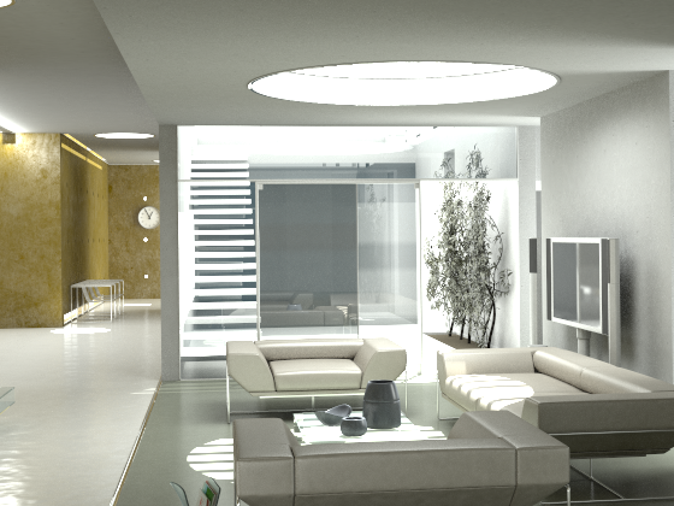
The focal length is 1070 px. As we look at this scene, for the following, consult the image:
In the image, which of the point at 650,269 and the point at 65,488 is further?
the point at 650,269

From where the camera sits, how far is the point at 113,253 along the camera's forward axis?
85.6ft

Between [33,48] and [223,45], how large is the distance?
413cm

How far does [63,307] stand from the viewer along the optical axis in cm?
1836

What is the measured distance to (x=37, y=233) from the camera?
1813cm

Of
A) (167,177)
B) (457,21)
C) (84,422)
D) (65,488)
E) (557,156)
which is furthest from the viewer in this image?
(167,177)

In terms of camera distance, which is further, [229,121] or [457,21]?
[229,121]

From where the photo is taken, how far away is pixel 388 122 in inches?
443

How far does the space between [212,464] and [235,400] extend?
275 cm

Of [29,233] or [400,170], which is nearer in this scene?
[400,170]

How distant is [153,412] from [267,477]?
4.90m

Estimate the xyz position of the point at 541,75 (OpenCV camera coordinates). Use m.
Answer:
(1.69, -1.47, 8.77)

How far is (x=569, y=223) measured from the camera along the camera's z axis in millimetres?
10031

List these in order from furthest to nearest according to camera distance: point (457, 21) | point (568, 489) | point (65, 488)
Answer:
point (65, 488) > point (457, 21) > point (568, 489)

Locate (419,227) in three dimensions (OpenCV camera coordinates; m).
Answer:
(0.89, -0.28, 11.56)

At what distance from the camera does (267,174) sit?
11422mm

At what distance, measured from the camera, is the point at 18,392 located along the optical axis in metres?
10.6

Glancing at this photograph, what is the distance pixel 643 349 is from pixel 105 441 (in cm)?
419

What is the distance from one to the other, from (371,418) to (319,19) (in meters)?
2.80

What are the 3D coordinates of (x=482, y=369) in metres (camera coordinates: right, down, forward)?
(1.14, 0.92, 8.42)

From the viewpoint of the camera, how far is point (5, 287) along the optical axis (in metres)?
18.1

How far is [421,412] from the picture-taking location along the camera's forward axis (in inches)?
358

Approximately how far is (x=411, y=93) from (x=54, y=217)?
10144mm
